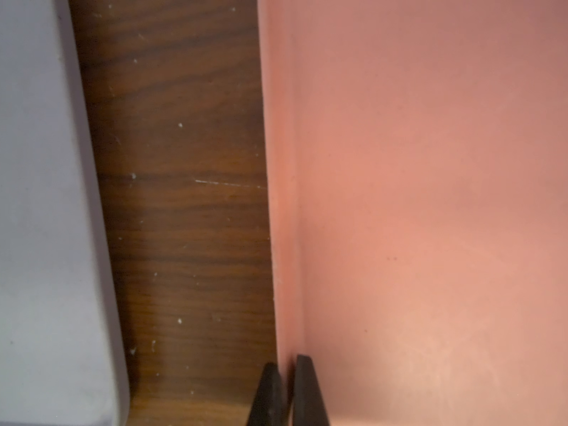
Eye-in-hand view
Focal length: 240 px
**Question:** What's the camera depth reading for the point at (89, 76)? Round it. Say it as you would aloud.
**Answer:** four inches

**Question:** I'd like the distance from the camera to the point at (30, 159). Round it. Say it as you would aloud.
**Answer:** four inches

**Question:** From the point at (89, 76), how far is the point at (206, 90)? Round it. Say it as you would aloud.
**Answer:** two inches

**Question:** How much distance separates the camera from the point at (161, 182)? Round it. Say it as you would aloud.
**Answer:** four inches

**Question:** How far away from the viewer does the point at (206, 90) sit? Round it. Say it as you would aloud.
**Answer:** four inches

**Question:** Estimate depth: the point at (489, 243). Round it. Say it as you would aloud.
**Answer:** three inches

**Question:** Camera-to-point at (219, 205) range? Round it. Say it as you would aloud.
**Answer:** four inches

